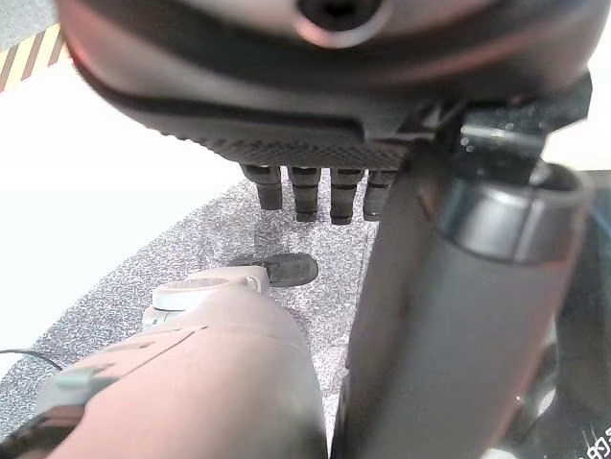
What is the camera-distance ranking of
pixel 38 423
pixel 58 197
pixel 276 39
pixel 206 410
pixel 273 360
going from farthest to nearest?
1. pixel 58 197
2. pixel 273 360
3. pixel 206 410
4. pixel 38 423
5. pixel 276 39

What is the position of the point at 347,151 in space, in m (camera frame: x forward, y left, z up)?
(0.074, -0.011, 0.020)

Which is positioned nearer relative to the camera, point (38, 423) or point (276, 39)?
point (276, 39)

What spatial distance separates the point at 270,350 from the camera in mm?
186

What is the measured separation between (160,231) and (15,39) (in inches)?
18.98

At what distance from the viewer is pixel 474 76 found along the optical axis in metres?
0.05

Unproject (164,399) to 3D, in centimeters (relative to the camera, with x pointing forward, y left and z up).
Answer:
(12.8, 6.1, -7.4)

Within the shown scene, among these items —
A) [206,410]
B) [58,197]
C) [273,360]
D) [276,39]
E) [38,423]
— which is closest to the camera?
[276,39]

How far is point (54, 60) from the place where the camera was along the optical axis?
61.4cm

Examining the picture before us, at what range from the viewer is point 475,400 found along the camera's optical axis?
59 mm

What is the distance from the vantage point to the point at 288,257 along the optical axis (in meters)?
0.62

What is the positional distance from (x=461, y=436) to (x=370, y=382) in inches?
0.90

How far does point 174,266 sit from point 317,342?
342 mm

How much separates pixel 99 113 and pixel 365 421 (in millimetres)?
741

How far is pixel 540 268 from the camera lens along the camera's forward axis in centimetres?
4.7

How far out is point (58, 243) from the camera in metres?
0.60

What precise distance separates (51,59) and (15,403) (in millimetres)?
679

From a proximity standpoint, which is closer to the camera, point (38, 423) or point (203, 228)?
point (38, 423)

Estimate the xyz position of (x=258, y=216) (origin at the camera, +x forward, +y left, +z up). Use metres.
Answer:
(0.631, 0.100, 0.027)

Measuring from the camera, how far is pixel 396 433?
2.78 inches

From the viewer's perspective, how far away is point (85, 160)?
0.61 m

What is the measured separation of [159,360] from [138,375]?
0.02m

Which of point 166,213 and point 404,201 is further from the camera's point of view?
point 166,213
